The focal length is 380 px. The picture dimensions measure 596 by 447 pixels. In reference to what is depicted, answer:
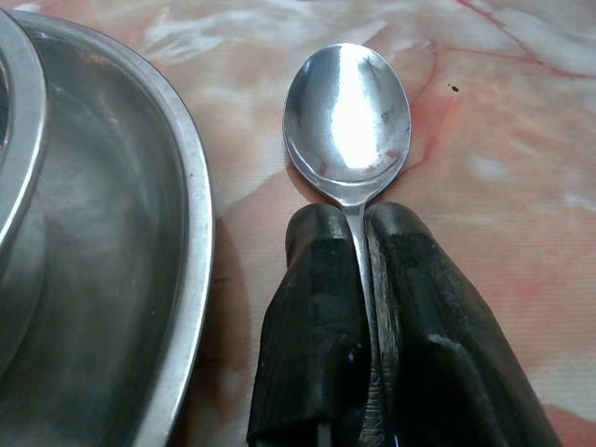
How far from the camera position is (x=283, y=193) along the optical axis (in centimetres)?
11.6

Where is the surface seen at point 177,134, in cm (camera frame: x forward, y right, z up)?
(9.0, -2.8, 2.1)

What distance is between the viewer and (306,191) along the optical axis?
117 mm

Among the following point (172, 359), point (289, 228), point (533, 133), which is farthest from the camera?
point (533, 133)

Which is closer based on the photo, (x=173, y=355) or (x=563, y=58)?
(x=173, y=355)

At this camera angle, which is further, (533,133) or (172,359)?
(533,133)

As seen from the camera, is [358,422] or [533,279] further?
[533,279]

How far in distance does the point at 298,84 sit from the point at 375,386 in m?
0.090

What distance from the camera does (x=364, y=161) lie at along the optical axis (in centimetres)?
11.4

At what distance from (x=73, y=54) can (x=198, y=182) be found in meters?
0.069

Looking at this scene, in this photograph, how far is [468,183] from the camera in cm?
12.1

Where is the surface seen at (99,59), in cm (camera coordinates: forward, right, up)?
(11.1, -5.8, 4.8)

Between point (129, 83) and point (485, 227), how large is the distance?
111 mm

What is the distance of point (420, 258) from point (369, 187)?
1.87 inches

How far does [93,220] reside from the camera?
109 millimetres

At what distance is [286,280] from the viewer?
0.069 metres

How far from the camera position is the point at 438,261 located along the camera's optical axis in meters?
0.066

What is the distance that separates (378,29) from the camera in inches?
6.58

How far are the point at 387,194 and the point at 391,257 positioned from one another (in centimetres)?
4.7

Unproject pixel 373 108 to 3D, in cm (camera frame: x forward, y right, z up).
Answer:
(11.3, 2.3, 3.4)

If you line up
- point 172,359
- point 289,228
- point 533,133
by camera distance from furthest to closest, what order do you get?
1. point 533,133
2. point 289,228
3. point 172,359

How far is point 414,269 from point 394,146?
58 millimetres

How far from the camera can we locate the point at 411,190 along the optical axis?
0.383 ft
